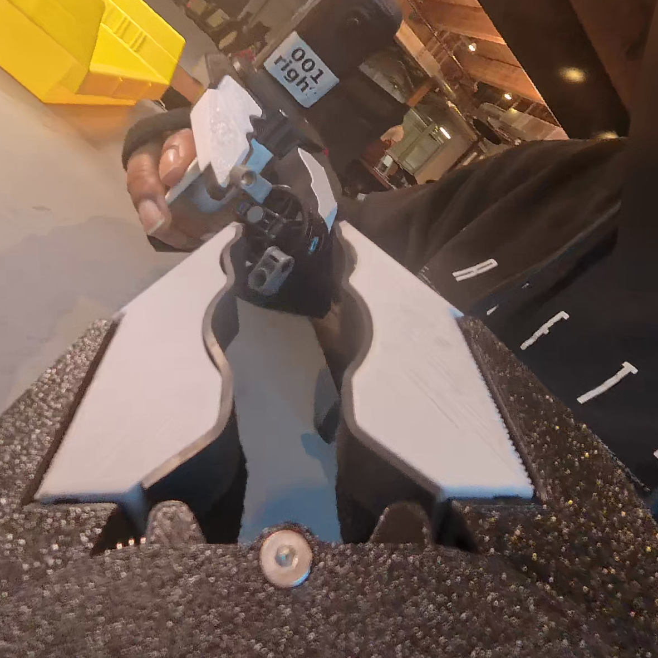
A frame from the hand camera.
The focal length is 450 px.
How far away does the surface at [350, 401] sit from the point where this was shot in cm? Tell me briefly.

That's 8.0 cm.

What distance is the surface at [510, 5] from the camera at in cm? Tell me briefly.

I'd estimate 377.8 cm.

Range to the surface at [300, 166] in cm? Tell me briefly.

That's 21.8 cm.

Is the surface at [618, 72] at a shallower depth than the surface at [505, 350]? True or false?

False.

